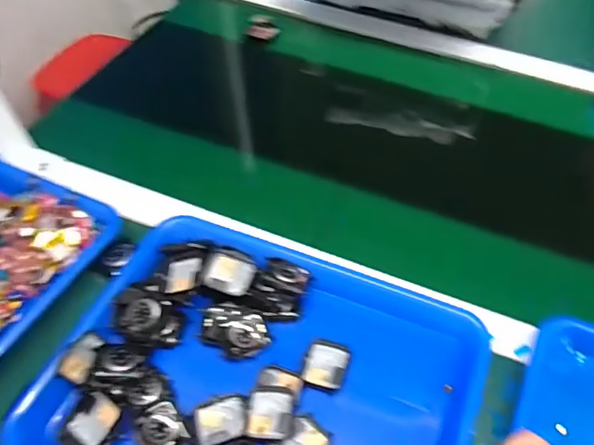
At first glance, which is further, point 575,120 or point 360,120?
point 360,120

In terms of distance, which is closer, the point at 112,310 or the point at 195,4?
the point at 112,310

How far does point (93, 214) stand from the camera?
504 mm

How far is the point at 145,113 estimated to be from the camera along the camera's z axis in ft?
2.715

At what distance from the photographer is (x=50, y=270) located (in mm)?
470

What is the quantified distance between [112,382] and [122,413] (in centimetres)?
2.8

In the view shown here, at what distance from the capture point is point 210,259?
1.448 ft

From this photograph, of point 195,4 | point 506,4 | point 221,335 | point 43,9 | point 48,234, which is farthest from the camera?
point 43,9

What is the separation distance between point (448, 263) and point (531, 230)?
546 millimetres

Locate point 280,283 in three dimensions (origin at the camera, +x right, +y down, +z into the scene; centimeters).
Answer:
(-1.4, 5.5, 42.5)

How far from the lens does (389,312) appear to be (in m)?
0.436

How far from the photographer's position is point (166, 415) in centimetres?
37.5

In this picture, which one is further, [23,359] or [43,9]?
[43,9]

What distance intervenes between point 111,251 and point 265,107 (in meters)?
0.686

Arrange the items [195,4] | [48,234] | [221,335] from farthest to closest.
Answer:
[195,4]
[48,234]
[221,335]

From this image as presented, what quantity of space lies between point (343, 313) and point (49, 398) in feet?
0.824

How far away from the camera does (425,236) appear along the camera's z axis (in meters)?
0.684

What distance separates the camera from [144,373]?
0.396 metres

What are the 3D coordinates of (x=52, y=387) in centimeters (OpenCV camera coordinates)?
(-19.3, 13.3, 38.8)

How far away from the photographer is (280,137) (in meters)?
1.146

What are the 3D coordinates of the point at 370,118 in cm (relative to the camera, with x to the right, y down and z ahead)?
(13.0, -17.5, 84.5)

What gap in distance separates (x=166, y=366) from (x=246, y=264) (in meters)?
0.110

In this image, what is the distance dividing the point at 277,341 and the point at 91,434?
6.31 inches
